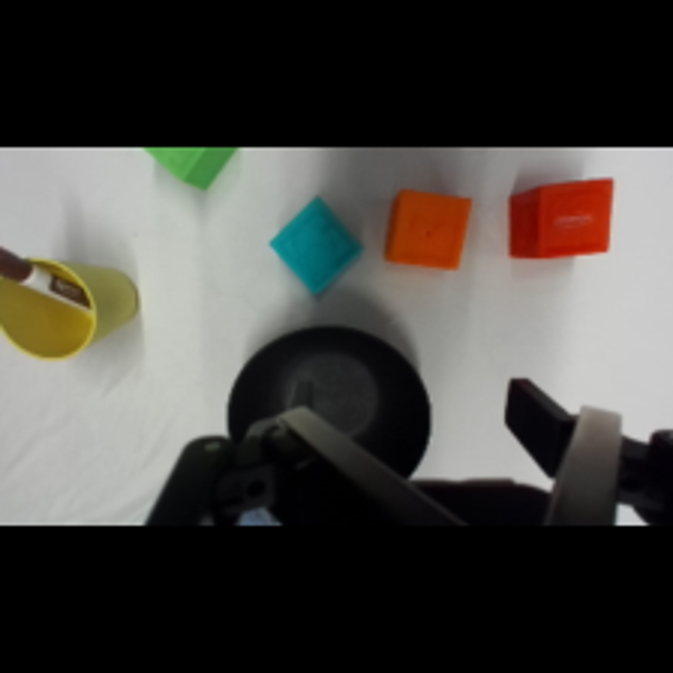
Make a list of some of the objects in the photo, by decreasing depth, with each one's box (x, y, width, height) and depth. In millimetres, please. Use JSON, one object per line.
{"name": "black bowl", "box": [228, 327, 205, 151], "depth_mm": 358}
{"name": "yellow cup", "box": [0, 258, 138, 103], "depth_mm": 303}
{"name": "teal cube", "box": [270, 198, 94, 96], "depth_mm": 288}
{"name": "orange cube", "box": [385, 189, 87, 81], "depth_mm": 286}
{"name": "red cube", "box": [511, 180, 102, 78], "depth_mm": 280}
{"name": "brown marker", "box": [0, 249, 90, 60], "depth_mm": 260}

